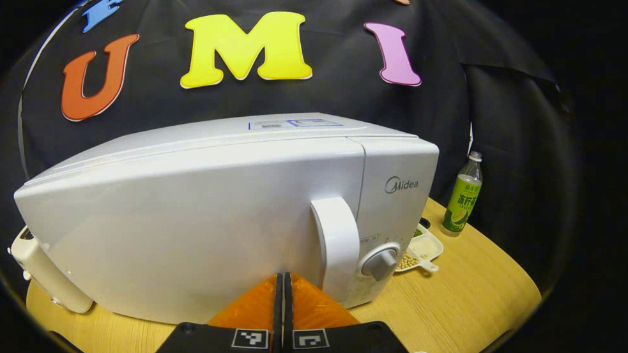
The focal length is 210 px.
pixel (367, 106) distance to camera: 55.3 cm
estimated depth of pixel (348, 99): 53.5 cm
depth reading for pixel (294, 307): 8.6 cm
3D distance between pixel (124, 221) and pixel (348, 99): 57.3 cm
estimated 3D distance, pixel (294, 307) to pixel (367, 106): 58.5 cm
